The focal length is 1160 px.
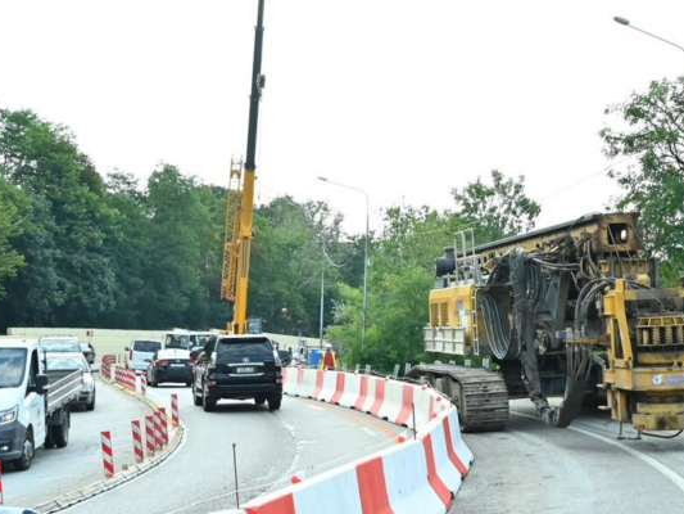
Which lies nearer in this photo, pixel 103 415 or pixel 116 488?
pixel 116 488

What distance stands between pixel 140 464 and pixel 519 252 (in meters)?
7.57

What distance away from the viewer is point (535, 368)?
20.0 metres

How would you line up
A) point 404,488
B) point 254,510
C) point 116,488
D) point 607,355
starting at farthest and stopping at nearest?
point 607,355, point 116,488, point 404,488, point 254,510

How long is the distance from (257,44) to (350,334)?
19.9 meters

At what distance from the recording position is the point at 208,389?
1063 inches

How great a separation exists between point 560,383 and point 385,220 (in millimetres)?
55606

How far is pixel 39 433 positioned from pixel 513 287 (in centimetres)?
815

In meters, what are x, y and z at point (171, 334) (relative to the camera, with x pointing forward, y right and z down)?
(50.20, -7.30, 3.33)

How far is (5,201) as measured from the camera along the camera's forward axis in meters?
77.0

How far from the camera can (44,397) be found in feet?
60.0

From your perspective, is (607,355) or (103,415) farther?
(103,415)

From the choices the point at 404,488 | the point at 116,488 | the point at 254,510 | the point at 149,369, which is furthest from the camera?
the point at 149,369

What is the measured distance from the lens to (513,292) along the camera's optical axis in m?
20.1

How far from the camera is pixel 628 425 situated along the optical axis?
20230mm

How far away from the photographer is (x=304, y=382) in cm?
3516

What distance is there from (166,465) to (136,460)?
0.41 metres

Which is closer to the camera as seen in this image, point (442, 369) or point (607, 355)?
point (607, 355)

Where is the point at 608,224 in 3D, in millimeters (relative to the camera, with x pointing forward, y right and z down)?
(18313, 4247, -521)

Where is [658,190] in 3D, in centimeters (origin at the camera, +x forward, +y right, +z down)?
(4217, 1164, -243)

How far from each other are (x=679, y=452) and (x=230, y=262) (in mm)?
23761

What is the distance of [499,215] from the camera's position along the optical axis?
227 feet

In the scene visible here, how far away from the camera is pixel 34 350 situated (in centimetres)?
1799
